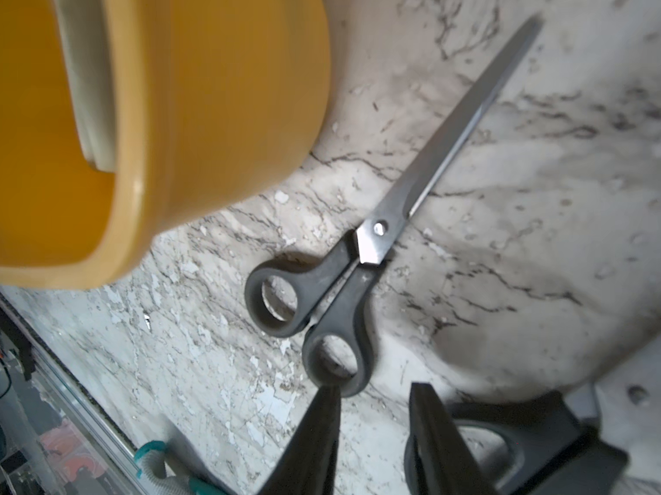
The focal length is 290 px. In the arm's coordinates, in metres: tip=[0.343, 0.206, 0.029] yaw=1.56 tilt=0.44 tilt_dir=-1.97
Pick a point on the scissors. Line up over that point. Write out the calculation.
Scissors: at (363, 248)
Spot straight below the gripper: (392, 358)
Error right in the picture ≈ -0.010 m
Error up in the picture ≈ 0.043 m
Picture right, in the arm's axes = (cos(yaw), sin(yaw)) = (cos(1.56), sin(1.56)) = (0.011, 1.000)
Picture up, in the arm's axes = (-sin(yaw), cos(yaw)) = (-1.000, 0.011)
Move = error right × picture right + error up × picture up = -0.010 × (0.011, 1.000) + 0.043 × (-1.000, 0.011) = (-0.043, -0.010) m
New position = tip + move = (0.343, 0.206) + (-0.043, -0.010) = (0.300, 0.196) m
Length of the move = √((-0.043)² + (-0.010)²) = 0.044 m
Lined up to begin with (within 0.02 m)? 0.044 ≥ 0.02, so no
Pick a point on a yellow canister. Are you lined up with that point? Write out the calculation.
Yellow canister: at (21, 166)
Spot straight below the gripper: (392, 358)
Error right in the picture ≈ -0.162 m
Error up in the picture ≈ 0.065 m
Picture right, in the arm's axes = (cos(yaw), sin(yaw)) = (cos(1.56), sin(1.56)) = (0.011, 1.000)
Picture up, in the arm's axes = (-sin(yaw), cos(yaw)) = (-1.000, 0.011)
Move = error right × picture right + error up × picture up = -0.162 × (0.011, 1.000) + 0.065 × (-1.000, 0.011) = (-0.067, -0.161) m
New position = tip + move = (0.343, 0.206) + (-0.067, -0.161) = (0.276, 0.045) m
Length of the move = √((-0.067)² + (-0.161)²) = 0.174 m
Lined up (within 0.02 m)? 0.174 ≥ 0.02, so no
